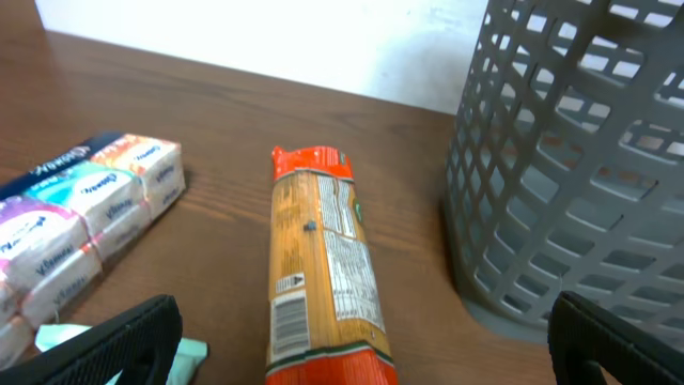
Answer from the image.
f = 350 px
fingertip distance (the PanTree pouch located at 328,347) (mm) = 130
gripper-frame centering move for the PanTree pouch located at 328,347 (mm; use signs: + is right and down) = (-9, 105)
